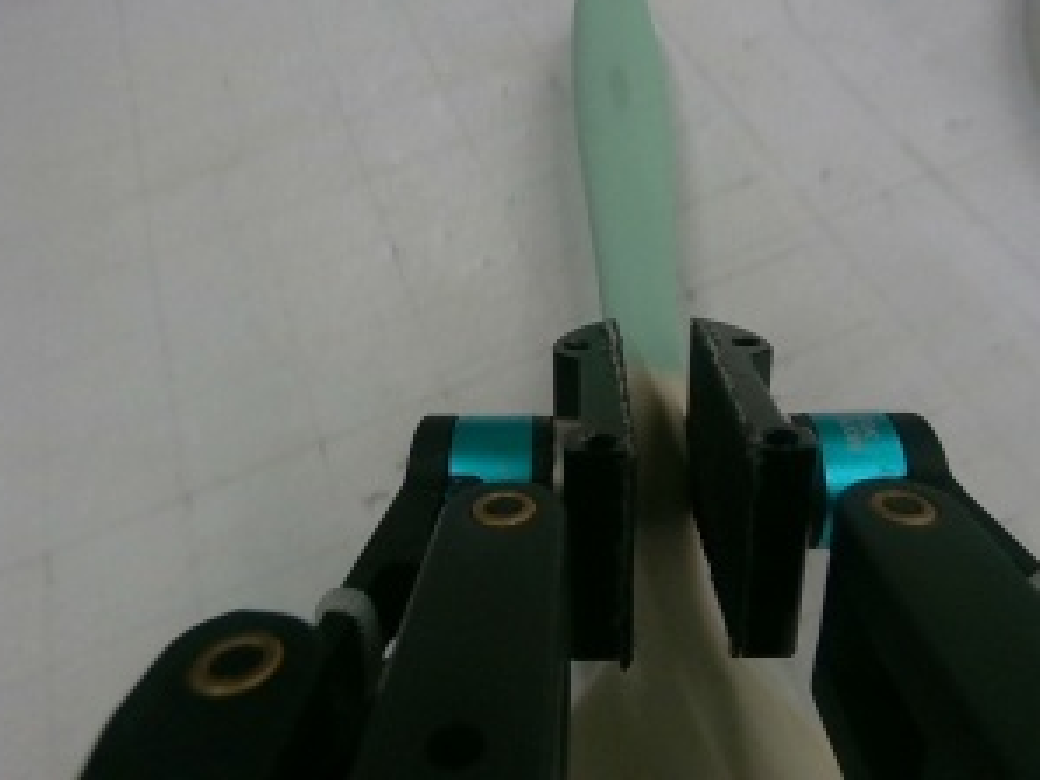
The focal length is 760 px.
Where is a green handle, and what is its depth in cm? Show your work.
Location: (625, 145)
Edge pixels: (586, 176), (673, 165)
Span in the image = sqrt((673 - 586)^2 + (176 - 165)^2) = 88 px
Real span ≈ 1.8 cm
Depth = focal length * real span / span in the image = 760 * 1.8 / 88 = 15.5 cm
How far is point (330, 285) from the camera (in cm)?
15.0
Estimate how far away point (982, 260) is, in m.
0.14
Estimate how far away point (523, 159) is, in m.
0.16
